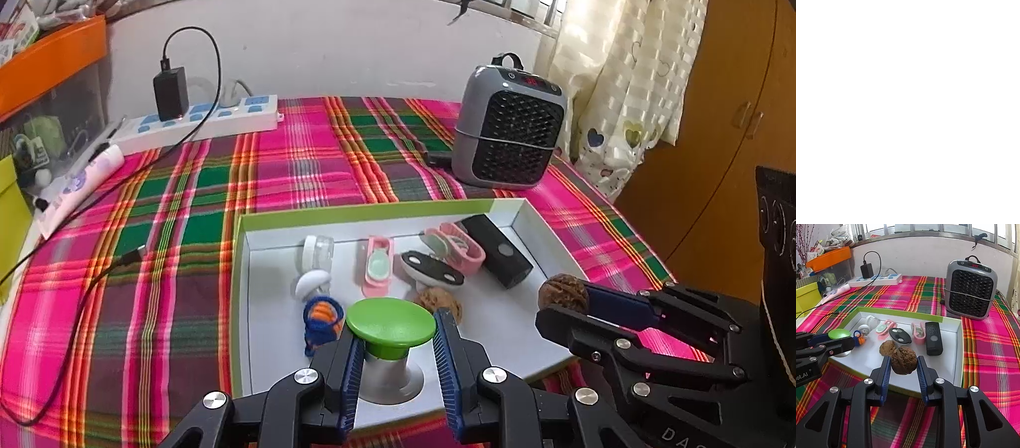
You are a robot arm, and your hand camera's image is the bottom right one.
Input: How wide is the dark oval fob @ (900, 335), for grasping purposes?
A. 2.7 centimetres
B. 8.1 centimetres
C. 4.7 centimetres
D. 1.6 centimetres
Output: C
Input: How much distance separates the camera from the brown walnut @ (904, 362)?
A. 2.8 centimetres
B. 5.5 centimetres
C. 10.6 centimetres
D. 1.5 centimetres
Output: C
Input: Depth of the grey heater @ (970, 288) from the viewer?
A. 19.7 centimetres
B. 69.2 centimetres
C. 129.6 centimetres
D. 36.9 centimetres
Output: A
